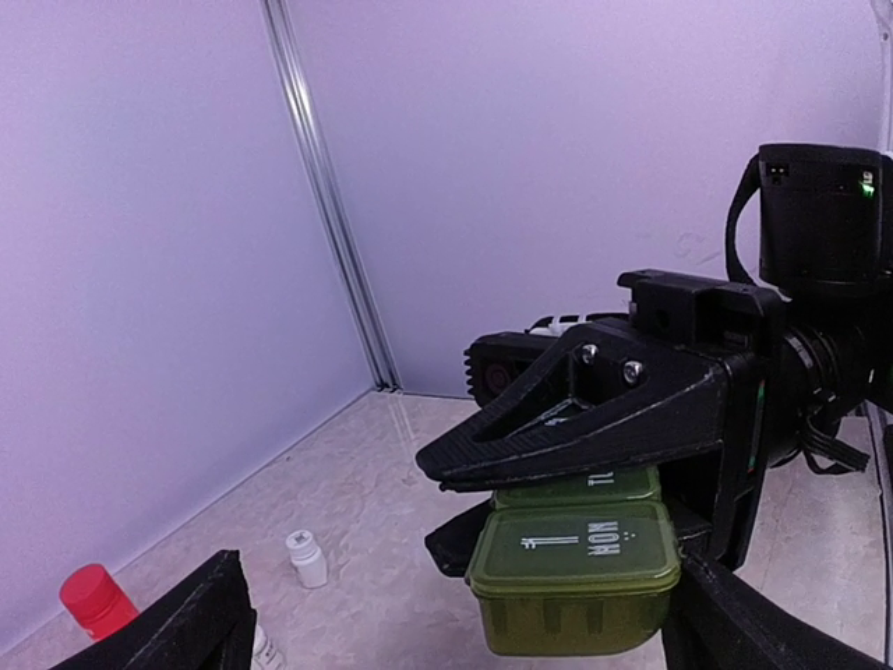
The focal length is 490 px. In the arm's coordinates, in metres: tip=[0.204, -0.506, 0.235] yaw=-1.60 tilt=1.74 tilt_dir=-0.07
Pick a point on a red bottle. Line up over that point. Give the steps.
Red bottle: pixel (94, 599)
Spot straight below the gripper: (454, 580)
Error right in the picture ≈ -0.313 m
Error up in the picture ≈ 0.131 m, after correcting for the viewing angle (in raw pixels, the point is below the landing spot)
Picture right, in the arm's axes = (cos(yaw), sin(yaw)) = (cos(-1.60), sin(-1.60)) = (-0.029, -1.000)
Picture up, in the arm's axes = (-sin(yaw), cos(yaw)) = (1.000, -0.029)
Move = error right × picture right + error up × picture up = -0.313 × (-0.029, -1.000) + 0.131 × (1.000, -0.029) = (0.140, 0.309) m
New position = tip + move = (0.204, -0.506) + (0.140, 0.309) = (0.344, -0.197) m
Length of the move = √(0.140² + 0.309²) = 0.339 m
Already lined up (within 0.02 m)? 0.339 ≥ 0.02, so no
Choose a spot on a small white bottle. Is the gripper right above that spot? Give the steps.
Small white bottle: pixel (309, 559)
Spot straight below the gripper: (454, 580)
Error right in the picture ≈ -0.171 m
Error up in the picture ≈ 0.243 m
Picture right, in the arm's axes = (cos(yaw), sin(yaw)) = (cos(-1.60), sin(-1.60)) = (-0.029, -1.000)
Picture up, in the arm's axes = (-sin(yaw), cos(yaw)) = (1.000, -0.029)
Move = error right × picture right + error up × picture up = -0.171 × (-0.029, -1.000) + 0.243 × (1.000, -0.029) = (0.248, 0.164) m
New position = tip + move = (0.204, -0.506) + (0.248, 0.164) = (0.452, -0.342) m
Length of the move = √(0.248² + 0.164²) = 0.297 m
Lined up (within 0.02 m)? 0.297 ≥ 0.02, so no
